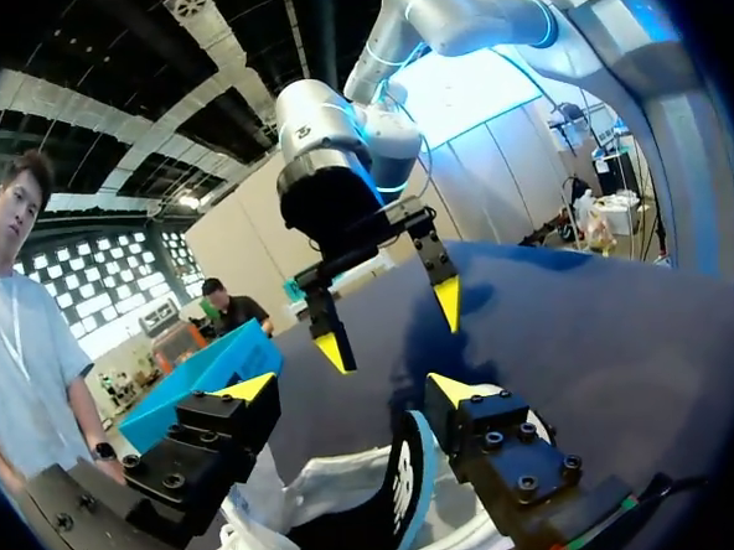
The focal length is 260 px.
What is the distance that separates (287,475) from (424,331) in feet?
1.03

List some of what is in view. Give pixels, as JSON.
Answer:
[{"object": "insole", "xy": [406, 475]}]

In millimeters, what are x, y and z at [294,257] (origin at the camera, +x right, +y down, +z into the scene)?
(-665, -166, 2345)

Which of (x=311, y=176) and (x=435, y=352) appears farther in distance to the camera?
(x=435, y=352)

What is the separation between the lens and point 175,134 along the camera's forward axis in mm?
2855

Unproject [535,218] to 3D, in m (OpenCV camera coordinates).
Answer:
(1.656, -0.553, 2.155)

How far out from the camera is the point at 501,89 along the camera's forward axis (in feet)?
4.16

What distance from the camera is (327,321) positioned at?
21.4 centimetres

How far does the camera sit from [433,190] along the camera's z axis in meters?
2.05

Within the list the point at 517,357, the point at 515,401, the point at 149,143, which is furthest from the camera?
the point at 149,143

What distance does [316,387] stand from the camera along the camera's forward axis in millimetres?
443

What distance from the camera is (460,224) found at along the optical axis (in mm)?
2111

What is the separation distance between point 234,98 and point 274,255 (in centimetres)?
316.7

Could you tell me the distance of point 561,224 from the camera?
204.8 centimetres

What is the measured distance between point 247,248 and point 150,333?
2.03 m

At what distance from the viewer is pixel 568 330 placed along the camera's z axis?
0.772 ft

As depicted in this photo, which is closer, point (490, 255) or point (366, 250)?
point (366, 250)

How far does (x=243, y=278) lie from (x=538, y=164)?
3.17 meters
